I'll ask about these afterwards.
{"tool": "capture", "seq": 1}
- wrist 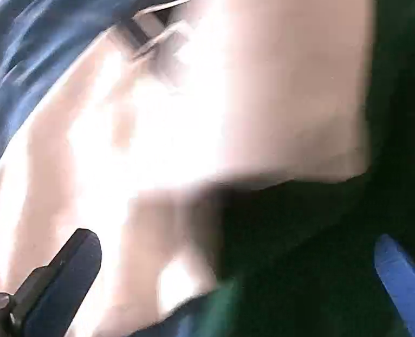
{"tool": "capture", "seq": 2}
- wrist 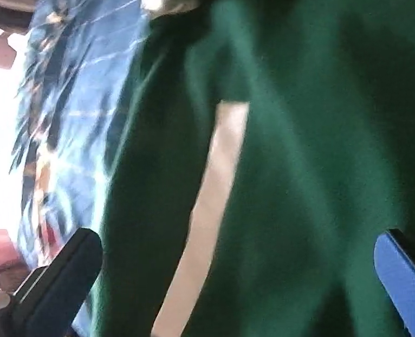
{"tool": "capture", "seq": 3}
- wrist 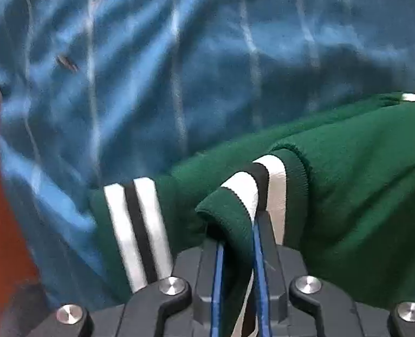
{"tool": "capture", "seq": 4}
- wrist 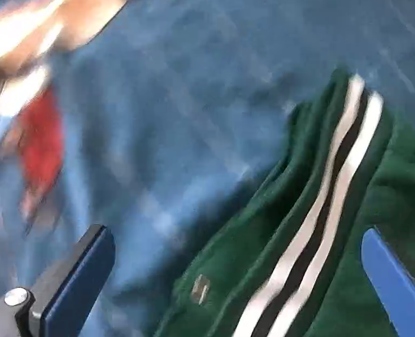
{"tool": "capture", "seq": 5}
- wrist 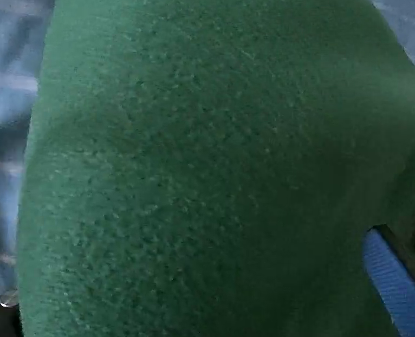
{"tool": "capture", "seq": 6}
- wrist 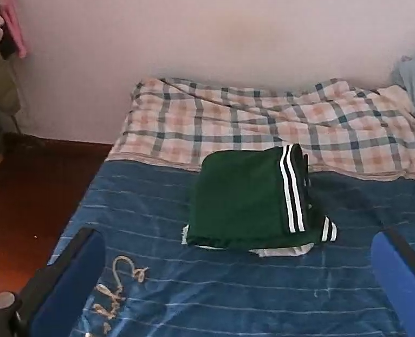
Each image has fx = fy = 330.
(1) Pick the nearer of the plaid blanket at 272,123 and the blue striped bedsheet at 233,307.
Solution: The closer one is the blue striped bedsheet.
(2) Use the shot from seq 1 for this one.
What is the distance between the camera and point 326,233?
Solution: I'd say 16.0 cm.
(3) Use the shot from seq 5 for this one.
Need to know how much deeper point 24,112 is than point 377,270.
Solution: 13.9 cm more distance.
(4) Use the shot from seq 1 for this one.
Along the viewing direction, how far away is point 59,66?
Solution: I'd say 26.3 cm.
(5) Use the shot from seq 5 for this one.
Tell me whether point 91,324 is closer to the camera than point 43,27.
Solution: Yes.
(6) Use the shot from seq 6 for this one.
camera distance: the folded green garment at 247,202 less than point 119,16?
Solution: Yes.
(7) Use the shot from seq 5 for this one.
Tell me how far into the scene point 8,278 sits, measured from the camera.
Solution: I'd estimate 20.8 cm.
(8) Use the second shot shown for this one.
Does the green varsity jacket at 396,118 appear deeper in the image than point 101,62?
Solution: No.
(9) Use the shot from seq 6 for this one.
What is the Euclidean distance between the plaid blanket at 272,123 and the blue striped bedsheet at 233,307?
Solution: About 66.5 cm, straight-line.
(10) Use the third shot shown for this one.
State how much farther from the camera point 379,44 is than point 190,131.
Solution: by 6.7 cm
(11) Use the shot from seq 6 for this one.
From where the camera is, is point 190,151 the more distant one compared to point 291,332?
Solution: Yes.
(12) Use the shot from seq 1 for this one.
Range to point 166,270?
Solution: Somewhere near 19.2 cm.
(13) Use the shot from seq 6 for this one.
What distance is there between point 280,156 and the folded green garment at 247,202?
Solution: 15.0 cm
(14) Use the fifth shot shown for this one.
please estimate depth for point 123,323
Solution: 6.2 cm or so.
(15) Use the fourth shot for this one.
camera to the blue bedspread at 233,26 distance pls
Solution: I'd estimate 26.8 cm.
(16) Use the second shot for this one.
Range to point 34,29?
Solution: I'd say 67.3 cm.
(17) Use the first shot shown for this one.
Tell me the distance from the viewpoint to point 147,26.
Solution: The camera is 22.1 cm from point 147,26.
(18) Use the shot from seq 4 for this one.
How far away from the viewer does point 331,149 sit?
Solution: 25.8 cm, roughly.
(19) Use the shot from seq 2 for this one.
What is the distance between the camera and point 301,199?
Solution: 16.8 cm, roughly.
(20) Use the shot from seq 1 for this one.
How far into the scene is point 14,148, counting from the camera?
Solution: Its depth is about 24.4 cm.
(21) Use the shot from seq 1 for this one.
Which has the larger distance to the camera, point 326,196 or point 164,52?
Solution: I think point 164,52.
